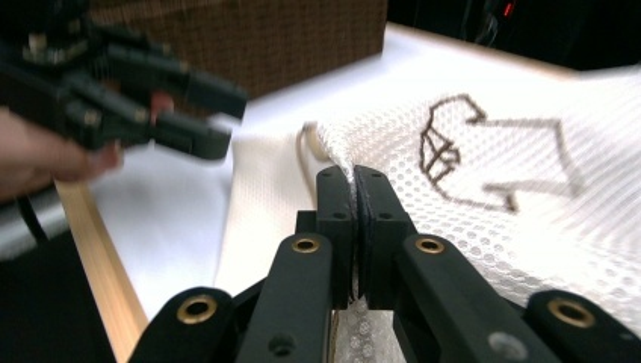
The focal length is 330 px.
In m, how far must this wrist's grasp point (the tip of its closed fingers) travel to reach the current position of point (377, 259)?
0.037

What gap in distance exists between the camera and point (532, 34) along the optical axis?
144.1 centimetres

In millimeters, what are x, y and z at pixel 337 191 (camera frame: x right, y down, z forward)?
(5, 3, 95)

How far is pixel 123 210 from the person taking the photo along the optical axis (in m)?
0.270

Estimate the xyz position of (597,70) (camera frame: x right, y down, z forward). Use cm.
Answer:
(118.0, -47.1, 138.5)

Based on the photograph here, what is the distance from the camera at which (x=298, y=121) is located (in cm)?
35.6

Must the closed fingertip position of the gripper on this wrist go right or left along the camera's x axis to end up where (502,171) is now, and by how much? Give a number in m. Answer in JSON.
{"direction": "right", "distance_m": 0.108}

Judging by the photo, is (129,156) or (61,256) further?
(129,156)

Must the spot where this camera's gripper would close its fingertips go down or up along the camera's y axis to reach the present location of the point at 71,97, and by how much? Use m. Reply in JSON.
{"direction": "up", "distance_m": 0.049}

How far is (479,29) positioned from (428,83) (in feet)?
5.045

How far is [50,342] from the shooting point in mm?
201

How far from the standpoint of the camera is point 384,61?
1.527 feet

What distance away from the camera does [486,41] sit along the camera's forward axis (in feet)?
5.482

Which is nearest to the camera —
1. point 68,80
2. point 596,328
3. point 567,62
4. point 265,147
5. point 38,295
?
point 596,328

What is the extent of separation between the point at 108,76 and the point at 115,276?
134 mm

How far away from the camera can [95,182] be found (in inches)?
11.72

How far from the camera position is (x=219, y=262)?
0.226 metres

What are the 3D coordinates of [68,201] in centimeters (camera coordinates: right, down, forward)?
(-21.5, 1.8, 27.9)

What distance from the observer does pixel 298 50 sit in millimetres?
393

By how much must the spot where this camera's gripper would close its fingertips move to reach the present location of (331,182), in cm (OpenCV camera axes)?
(-0.5, -0.6, -1.0)

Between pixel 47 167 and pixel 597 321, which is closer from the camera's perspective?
pixel 597 321

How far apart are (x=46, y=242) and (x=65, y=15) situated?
17.4cm

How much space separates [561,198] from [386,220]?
18.9 cm

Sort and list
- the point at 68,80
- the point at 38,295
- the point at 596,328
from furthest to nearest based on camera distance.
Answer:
the point at 38,295 → the point at 68,80 → the point at 596,328

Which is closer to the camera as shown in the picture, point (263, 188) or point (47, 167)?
point (47, 167)

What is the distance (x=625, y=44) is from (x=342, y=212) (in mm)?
1830

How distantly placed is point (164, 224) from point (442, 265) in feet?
0.796
